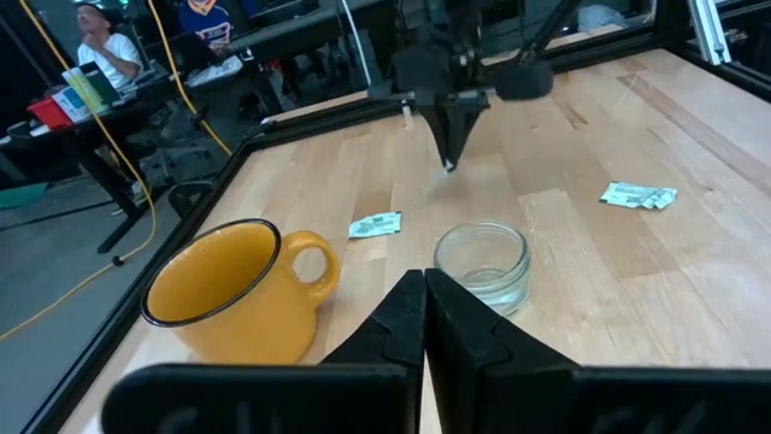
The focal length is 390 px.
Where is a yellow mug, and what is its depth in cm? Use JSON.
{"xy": [266, 321], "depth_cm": 29.0}
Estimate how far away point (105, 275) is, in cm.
235.8
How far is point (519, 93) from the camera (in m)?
0.36
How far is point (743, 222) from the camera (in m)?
0.32
